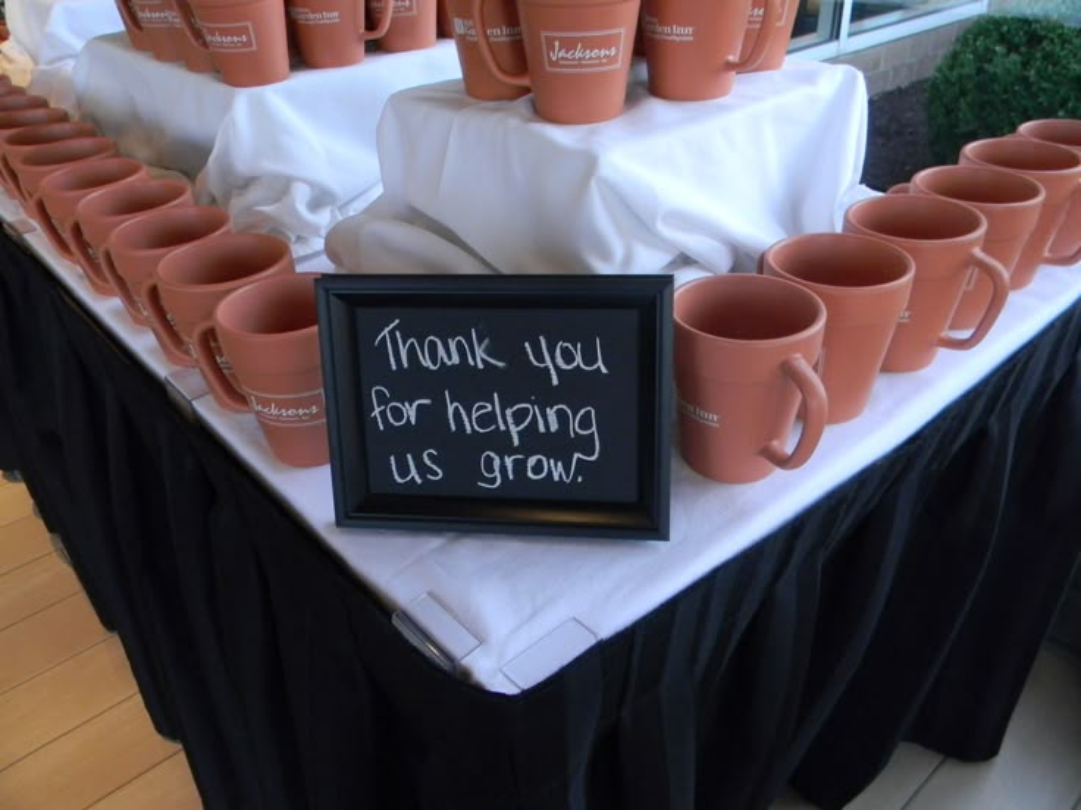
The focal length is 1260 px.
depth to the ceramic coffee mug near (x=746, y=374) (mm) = 681
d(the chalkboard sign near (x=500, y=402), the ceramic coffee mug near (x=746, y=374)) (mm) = 135
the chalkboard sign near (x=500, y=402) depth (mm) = 686
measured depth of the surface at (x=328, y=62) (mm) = 1013
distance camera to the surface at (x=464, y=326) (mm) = 675
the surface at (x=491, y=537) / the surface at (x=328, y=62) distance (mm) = 487
